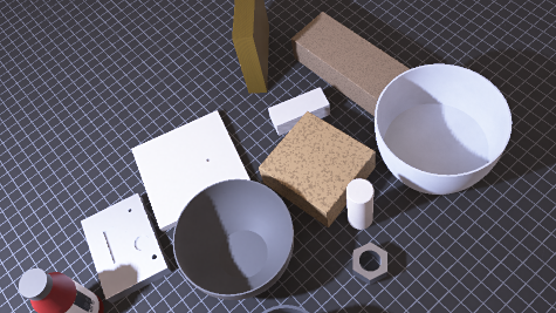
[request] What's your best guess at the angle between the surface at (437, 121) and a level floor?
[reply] 0°
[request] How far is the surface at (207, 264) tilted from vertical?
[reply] 49°
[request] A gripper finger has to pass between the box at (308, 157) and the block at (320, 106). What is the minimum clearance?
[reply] 8 mm
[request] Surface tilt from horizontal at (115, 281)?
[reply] 0°
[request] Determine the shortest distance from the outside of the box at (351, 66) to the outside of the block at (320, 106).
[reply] 24 mm
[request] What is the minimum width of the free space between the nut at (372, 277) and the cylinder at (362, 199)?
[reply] 24 mm
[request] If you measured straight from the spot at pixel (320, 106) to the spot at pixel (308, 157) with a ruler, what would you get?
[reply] 90 mm
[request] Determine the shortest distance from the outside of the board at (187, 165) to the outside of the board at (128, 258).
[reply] 8 mm
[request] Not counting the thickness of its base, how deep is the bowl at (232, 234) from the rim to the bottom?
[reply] 68 mm
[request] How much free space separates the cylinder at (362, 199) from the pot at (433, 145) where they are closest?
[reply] 43 mm
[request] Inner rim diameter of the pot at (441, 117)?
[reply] 149 mm
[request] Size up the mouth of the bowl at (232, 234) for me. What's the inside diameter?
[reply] 134 mm
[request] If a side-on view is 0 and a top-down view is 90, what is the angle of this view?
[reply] 61°
